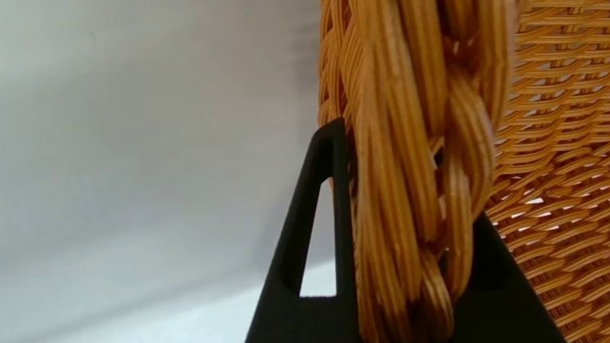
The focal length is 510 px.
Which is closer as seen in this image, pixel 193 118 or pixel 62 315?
pixel 193 118

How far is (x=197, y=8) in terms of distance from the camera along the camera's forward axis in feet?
0.482

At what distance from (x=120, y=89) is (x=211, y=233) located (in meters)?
0.070

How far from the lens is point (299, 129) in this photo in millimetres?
187

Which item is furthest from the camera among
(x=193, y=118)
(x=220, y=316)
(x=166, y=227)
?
(x=220, y=316)

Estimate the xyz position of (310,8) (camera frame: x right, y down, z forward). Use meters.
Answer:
(0.002, -0.052, 0.160)

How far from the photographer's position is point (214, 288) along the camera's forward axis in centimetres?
22.0

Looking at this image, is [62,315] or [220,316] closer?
[62,315]

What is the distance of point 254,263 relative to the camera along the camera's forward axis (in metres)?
0.220

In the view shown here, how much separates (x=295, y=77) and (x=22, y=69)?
3.14 inches

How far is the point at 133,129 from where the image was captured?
16.2 cm

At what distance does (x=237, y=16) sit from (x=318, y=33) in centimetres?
2.9

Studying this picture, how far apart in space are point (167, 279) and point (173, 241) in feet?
0.066

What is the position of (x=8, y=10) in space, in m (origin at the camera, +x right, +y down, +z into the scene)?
(-0.073, -0.040, 0.130)

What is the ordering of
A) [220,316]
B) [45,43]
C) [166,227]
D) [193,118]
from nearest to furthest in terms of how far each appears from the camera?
[45,43] < [193,118] < [166,227] < [220,316]

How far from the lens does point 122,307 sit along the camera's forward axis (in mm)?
205

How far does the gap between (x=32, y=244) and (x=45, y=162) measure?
0.106 feet

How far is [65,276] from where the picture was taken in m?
0.185

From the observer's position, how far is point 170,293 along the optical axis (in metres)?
0.211

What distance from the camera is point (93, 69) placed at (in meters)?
0.146

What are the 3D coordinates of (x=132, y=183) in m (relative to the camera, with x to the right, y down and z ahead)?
(-0.057, 0.004, 0.173)

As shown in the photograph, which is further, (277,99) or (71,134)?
(277,99)

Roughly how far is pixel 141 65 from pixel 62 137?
32 mm
